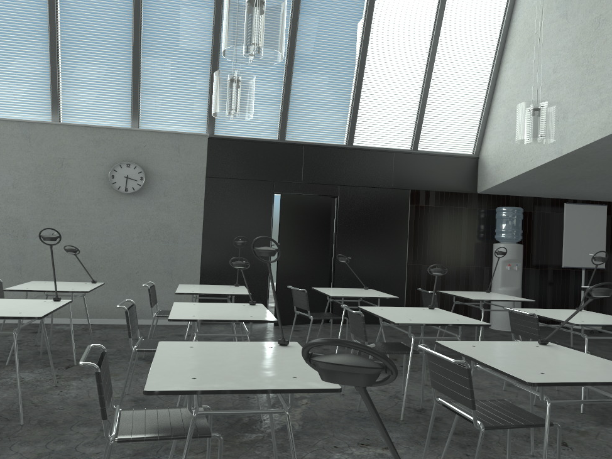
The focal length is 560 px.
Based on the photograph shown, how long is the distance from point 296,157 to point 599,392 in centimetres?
574

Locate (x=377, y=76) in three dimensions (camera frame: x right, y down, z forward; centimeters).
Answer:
(99, -214, 774)

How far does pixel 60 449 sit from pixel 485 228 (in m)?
6.81

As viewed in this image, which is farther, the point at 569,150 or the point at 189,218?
the point at 189,218

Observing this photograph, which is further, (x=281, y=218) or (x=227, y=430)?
(x=281, y=218)

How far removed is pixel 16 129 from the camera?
6.93 metres

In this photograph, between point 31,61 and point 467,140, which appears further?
point 467,140

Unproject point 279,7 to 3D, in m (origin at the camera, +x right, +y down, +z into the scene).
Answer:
(-0.15, -1.27, 3.19)

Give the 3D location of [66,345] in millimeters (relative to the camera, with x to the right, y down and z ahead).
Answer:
(-2448, 1190, 5709)

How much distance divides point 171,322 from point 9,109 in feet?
11.2

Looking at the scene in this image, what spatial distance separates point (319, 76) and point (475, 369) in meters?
5.50

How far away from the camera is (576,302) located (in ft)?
28.5

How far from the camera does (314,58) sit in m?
7.56

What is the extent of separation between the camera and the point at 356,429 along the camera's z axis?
357 centimetres

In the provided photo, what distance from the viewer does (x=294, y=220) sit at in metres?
7.65

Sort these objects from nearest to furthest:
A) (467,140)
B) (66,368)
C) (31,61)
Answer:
(66,368) → (31,61) → (467,140)

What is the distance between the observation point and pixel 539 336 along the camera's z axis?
4.28 meters

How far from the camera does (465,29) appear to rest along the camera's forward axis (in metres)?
7.76

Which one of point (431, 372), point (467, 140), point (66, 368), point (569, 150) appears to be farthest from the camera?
point (467, 140)

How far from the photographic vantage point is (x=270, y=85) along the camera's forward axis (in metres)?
7.58

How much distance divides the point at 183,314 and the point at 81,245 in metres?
3.92

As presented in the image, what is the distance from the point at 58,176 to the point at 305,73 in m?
3.50

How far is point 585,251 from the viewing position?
27.1ft
